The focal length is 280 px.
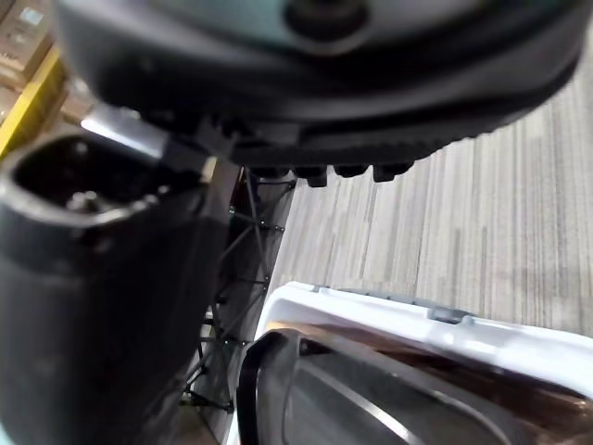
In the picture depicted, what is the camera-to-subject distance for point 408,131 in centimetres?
5.9

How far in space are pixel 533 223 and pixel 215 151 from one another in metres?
0.769

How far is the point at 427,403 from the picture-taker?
0.172m

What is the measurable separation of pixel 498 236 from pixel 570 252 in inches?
5.39

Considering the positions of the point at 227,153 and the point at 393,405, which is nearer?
the point at 227,153

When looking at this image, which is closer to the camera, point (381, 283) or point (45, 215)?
point (45, 215)

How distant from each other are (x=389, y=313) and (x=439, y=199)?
2.240 feet

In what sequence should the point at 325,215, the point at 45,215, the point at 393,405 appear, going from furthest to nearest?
the point at 325,215 → the point at 393,405 → the point at 45,215

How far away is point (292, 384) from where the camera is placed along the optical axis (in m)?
0.265

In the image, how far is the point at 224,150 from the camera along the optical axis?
6.1 cm

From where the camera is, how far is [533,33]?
1.64 inches

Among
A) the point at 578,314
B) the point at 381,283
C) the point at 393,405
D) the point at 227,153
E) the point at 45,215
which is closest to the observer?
the point at 45,215

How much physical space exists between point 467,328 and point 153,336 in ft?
0.665

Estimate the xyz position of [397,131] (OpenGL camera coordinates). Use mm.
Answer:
(20, 21, -58)

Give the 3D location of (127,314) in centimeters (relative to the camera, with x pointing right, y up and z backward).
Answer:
(-3.1, -1.5, -4.9)

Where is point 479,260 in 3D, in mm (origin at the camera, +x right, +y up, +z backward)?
(433, -75, -687)

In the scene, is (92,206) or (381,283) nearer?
(92,206)

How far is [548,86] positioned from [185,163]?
7.0 cm

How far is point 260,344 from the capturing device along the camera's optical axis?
291 mm

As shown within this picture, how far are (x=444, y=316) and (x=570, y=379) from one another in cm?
7.6

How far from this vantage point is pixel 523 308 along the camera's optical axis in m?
0.592

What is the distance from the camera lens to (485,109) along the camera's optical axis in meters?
0.052

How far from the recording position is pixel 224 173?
0.064m
